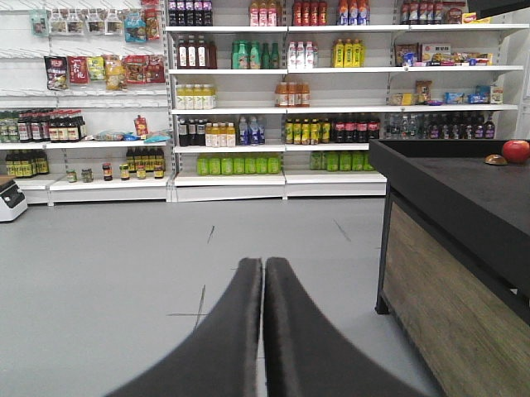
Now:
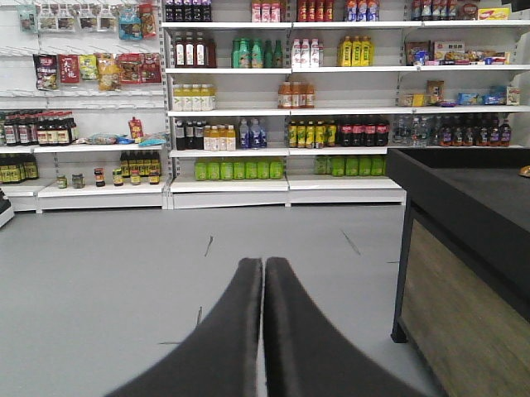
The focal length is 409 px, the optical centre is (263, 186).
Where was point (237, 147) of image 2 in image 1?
[236, 143]
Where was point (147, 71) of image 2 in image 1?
[152, 72]
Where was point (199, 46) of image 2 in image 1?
[200, 49]
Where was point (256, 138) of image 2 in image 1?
[254, 135]
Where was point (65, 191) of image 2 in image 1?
[74, 185]
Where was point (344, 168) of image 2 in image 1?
[338, 163]
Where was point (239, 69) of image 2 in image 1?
[238, 69]
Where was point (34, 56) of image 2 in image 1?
[45, 58]
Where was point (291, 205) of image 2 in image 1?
[288, 198]
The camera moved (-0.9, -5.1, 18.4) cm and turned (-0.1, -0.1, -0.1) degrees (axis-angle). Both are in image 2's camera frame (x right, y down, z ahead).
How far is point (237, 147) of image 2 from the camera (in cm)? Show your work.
In image 1: (236, 143)
Lens distortion: small
Without the rotation = (236, 143) rotated by (0.1, 0.1, 0.1) degrees = (237, 142)
Disparity in y = 142 - 147 = -5 px, too small to triangulate
Estimated depth ~ 300.8 cm
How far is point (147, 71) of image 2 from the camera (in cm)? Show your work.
In image 1: (152, 72)
Lens distortion: small
Without the rotation = (152, 72) rotated by (0.1, 0.1, 0.1) degrees = (153, 71)
Disparity in x = 153 - 147 = 6 px, too small to triangulate
Estimated depth ~ 294.9 cm
